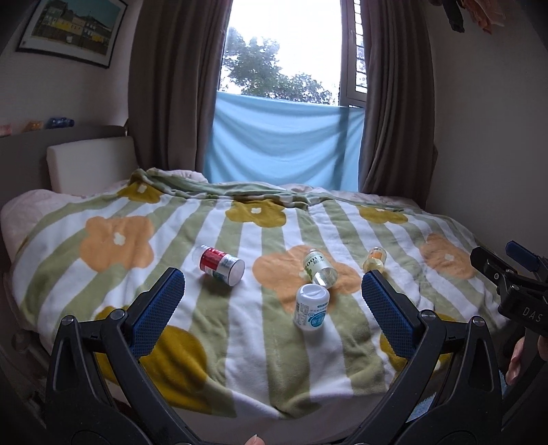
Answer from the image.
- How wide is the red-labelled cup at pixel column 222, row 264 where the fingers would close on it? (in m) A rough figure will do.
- 0.06 m.
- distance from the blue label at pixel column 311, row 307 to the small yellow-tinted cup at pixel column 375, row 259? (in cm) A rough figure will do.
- 27 cm.
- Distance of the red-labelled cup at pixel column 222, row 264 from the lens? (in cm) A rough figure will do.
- 45 cm.
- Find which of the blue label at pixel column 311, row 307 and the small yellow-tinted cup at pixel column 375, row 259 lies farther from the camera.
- The small yellow-tinted cup.
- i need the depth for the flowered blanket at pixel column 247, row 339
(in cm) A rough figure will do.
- 33 cm.
